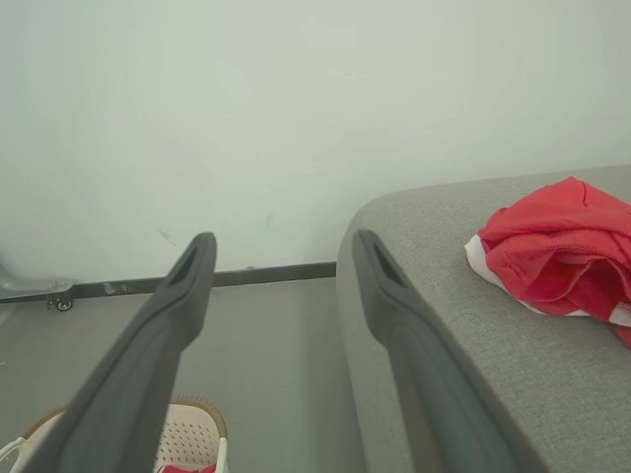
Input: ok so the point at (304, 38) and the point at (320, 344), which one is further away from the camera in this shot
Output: the point at (320, 344)
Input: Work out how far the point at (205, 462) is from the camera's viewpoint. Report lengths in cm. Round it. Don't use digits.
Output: fifty-two centimetres
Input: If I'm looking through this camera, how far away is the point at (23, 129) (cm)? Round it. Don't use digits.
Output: sixty-six centimetres
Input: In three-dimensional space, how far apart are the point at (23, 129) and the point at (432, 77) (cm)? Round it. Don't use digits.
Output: eighty-seven centimetres
